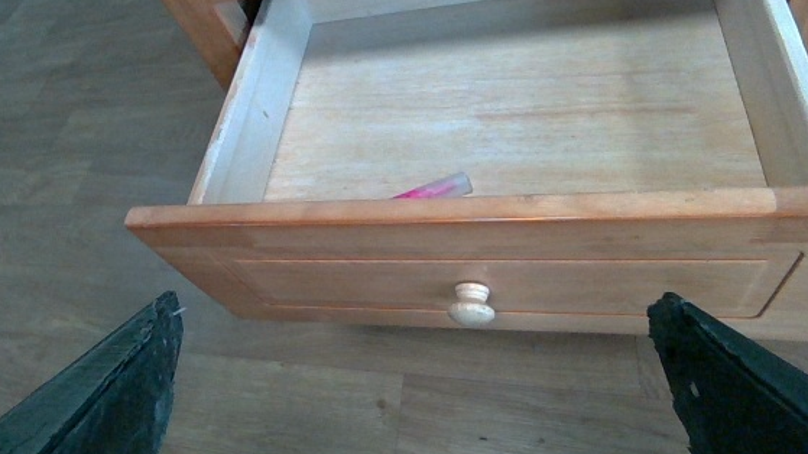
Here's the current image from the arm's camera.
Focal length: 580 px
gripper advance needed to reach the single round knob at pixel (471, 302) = 156 mm.
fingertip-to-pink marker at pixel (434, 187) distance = 293 mm.
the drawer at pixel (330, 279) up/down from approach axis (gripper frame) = Down: 154 mm.
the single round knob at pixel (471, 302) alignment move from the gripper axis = Right: 51 mm; down: 141 mm.
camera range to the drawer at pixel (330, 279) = 342 mm.
